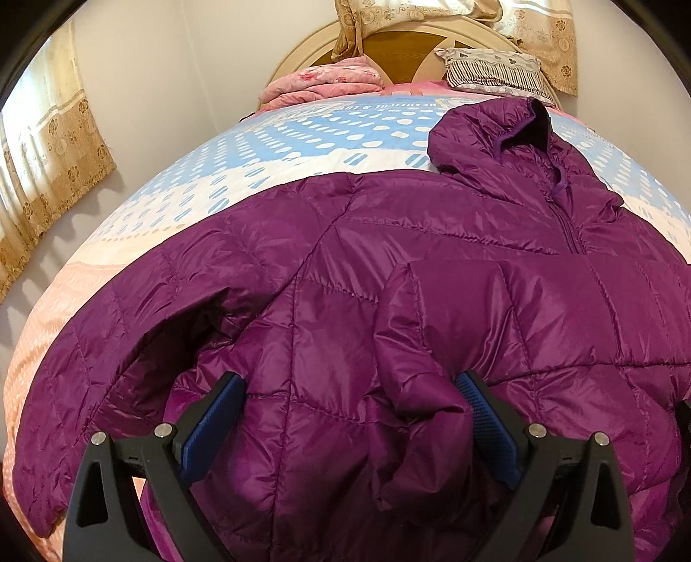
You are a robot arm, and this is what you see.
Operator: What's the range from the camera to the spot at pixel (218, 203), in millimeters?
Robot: ~292 mm
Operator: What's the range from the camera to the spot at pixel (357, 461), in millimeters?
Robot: ~84 mm
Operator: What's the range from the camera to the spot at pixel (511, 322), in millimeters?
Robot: ~110 mm
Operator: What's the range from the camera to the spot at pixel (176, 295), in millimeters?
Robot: ~136 mm
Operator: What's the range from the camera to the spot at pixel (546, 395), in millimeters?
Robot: ~82 mm
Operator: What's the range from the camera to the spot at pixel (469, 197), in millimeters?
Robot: ~178 mm
